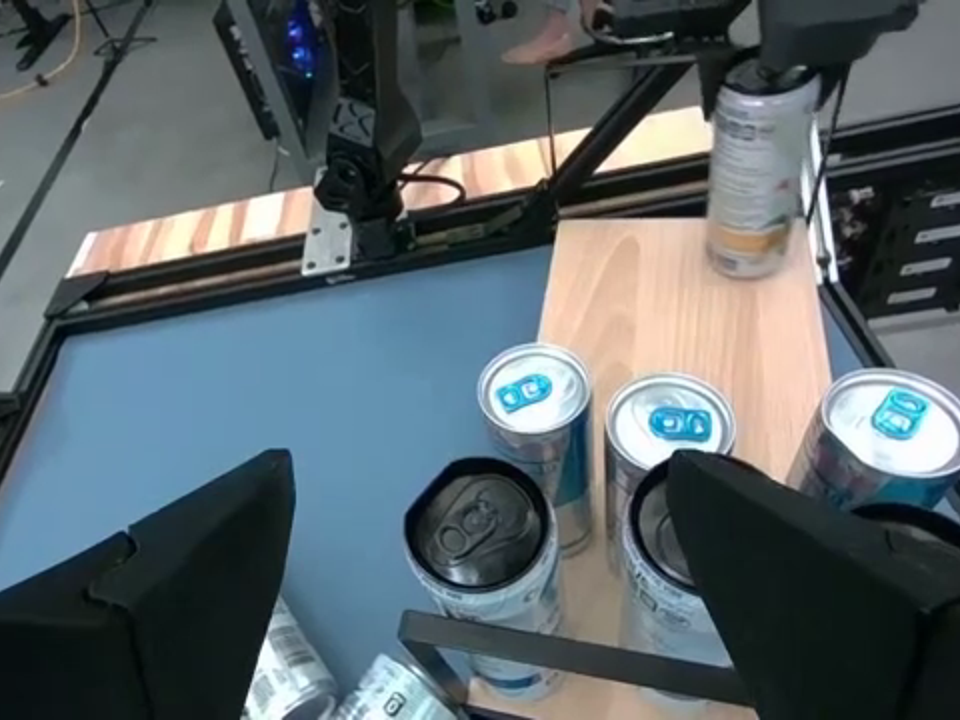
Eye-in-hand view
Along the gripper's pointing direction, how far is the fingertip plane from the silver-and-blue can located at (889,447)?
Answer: Around 125 mm to go.
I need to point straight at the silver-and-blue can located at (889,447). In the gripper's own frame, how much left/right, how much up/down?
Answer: Go 169 mm to the right and 59 mm down.
